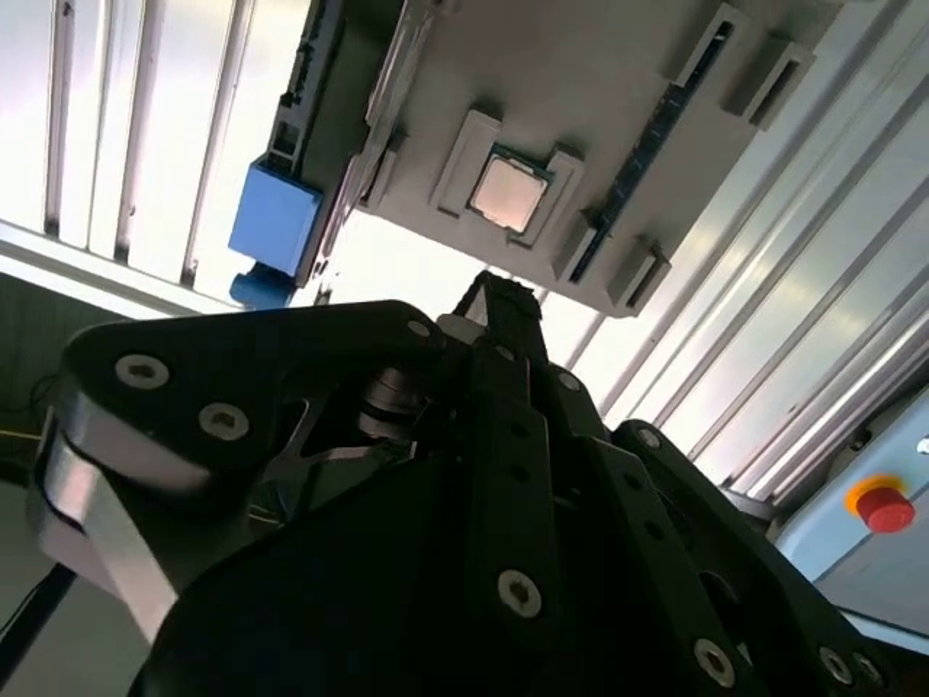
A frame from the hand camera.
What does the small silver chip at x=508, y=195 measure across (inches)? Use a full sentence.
To fit around the small silver chip at x=508, y=195, the fingers should spread 1.3 inches.
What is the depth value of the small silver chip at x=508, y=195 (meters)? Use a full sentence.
From where the picture was taken, the small silver chip at x=508, y=195 is about 0.299 meters away.
